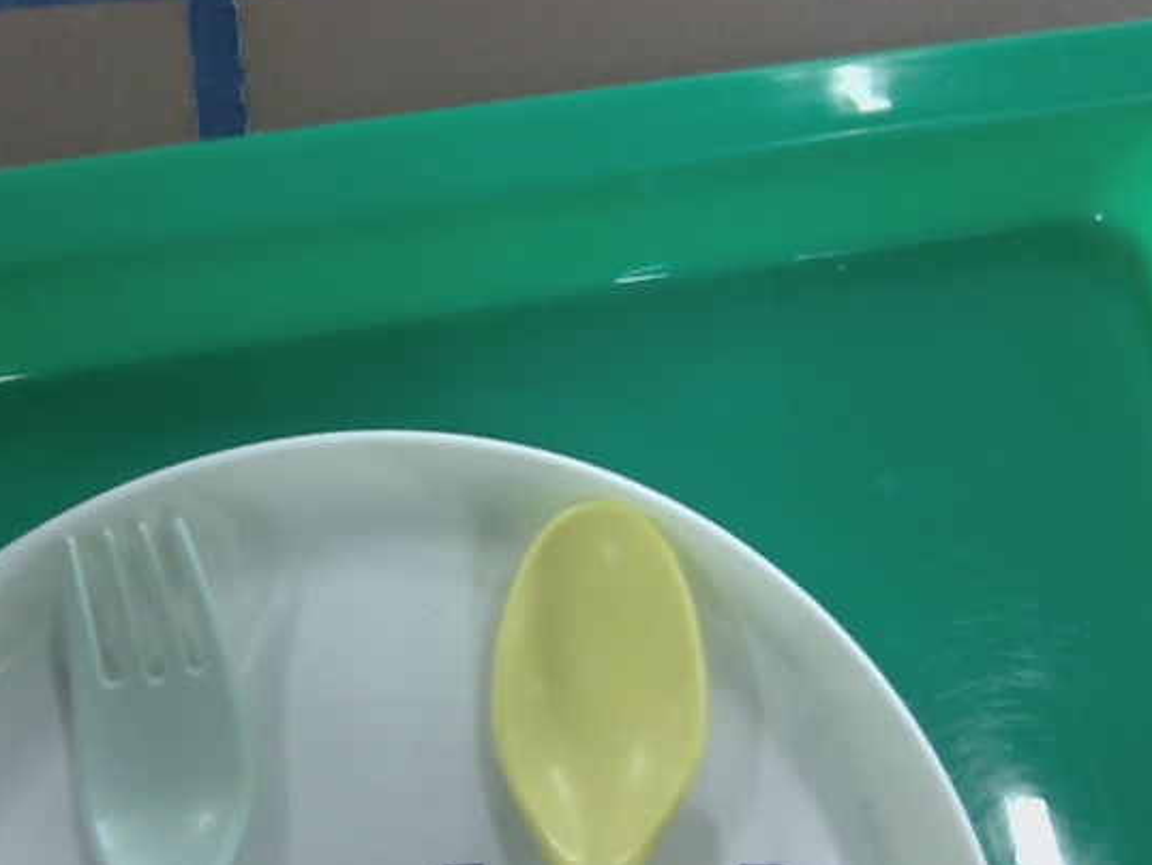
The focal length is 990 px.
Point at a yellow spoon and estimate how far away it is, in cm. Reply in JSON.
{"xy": [600, 686], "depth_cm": 15.7}
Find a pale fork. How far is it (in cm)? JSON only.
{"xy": [159, 735], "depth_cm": 15.3}
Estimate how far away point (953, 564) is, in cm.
17.7
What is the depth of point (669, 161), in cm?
15.1
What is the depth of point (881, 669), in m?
0.173
